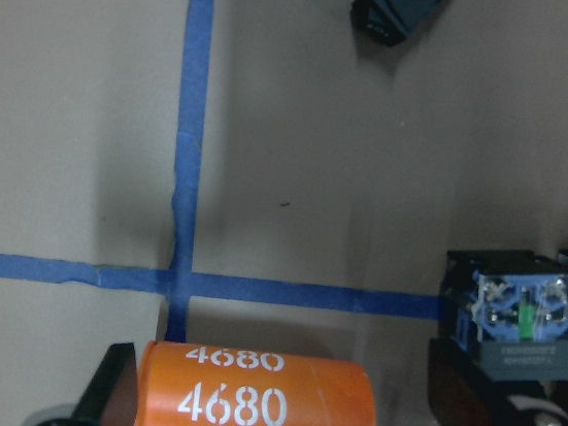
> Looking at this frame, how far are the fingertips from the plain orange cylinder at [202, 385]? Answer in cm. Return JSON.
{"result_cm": 2.7}
